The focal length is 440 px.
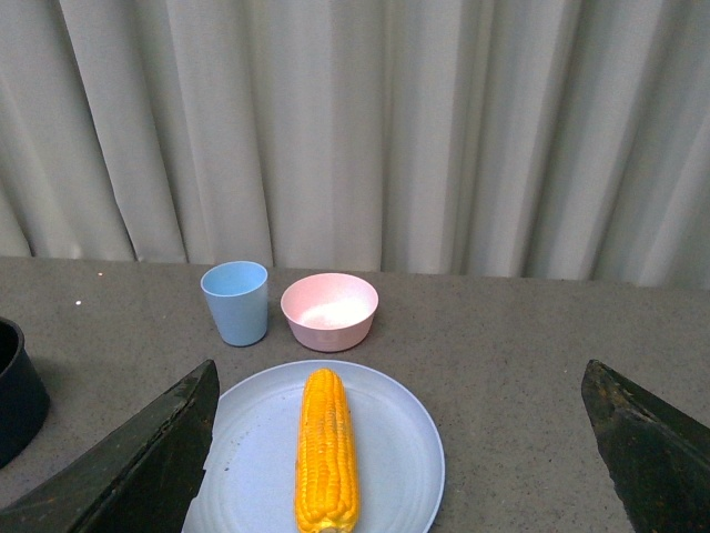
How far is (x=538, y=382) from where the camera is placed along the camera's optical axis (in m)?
0.487

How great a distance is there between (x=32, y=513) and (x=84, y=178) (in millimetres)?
713

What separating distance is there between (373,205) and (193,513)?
1.489 feet

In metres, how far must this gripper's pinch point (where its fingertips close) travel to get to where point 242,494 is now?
0.329

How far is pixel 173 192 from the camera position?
679 millimetres

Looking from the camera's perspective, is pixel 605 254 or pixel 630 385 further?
pixel 605 254

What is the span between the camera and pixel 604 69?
0.544 m

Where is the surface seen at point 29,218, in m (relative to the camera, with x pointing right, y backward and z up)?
(-0.540, -0.724, 0.089)

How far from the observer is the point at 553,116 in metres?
0.576

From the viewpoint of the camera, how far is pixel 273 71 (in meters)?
0.568

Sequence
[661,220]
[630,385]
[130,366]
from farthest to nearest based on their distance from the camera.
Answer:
[661,220] > [130,366] > [630,385]

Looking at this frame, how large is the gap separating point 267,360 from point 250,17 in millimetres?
420

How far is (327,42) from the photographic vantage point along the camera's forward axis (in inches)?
20.64

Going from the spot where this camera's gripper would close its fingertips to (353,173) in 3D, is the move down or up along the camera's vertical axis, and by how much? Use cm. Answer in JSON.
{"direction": "up", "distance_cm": 16.0}

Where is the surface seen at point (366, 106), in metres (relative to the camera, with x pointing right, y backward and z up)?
(0.015, -0.581, 0.219)

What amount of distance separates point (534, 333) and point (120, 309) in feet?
1.842

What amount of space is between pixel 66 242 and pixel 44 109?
0.233m

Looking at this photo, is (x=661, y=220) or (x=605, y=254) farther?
(x=605, y=254)

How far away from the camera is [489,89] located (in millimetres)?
591

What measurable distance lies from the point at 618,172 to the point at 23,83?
80.4 cm

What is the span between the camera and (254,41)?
556mm

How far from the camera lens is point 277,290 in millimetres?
659

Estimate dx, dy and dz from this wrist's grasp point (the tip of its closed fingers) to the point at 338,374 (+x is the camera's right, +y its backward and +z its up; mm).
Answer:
(-26, -373, -88)

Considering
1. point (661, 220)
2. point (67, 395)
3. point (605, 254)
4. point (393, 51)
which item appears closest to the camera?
point (67, 395)

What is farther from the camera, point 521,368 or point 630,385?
point 521,368

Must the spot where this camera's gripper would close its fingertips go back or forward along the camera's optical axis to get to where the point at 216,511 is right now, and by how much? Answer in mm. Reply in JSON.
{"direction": "forward", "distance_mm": 251}

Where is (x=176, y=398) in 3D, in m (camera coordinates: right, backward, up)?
(-0.034, -0.083, -0.024)
